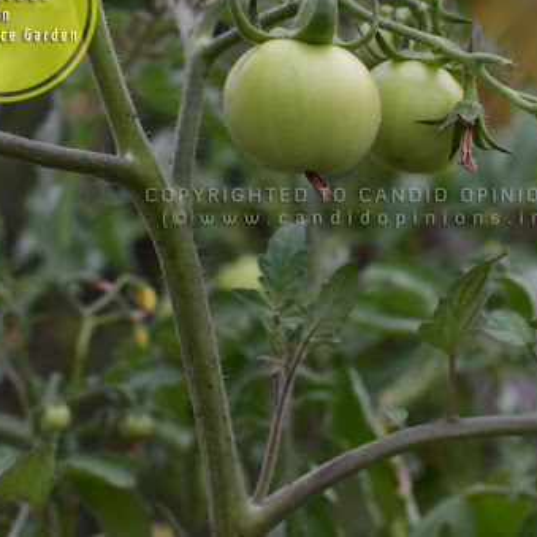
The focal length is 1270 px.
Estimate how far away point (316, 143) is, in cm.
35.9
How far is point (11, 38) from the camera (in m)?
0.379
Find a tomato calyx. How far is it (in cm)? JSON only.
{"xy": [306, 18], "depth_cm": 36.1}
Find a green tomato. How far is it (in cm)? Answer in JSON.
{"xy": [301, 106], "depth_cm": 35.5}
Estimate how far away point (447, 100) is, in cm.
38.3
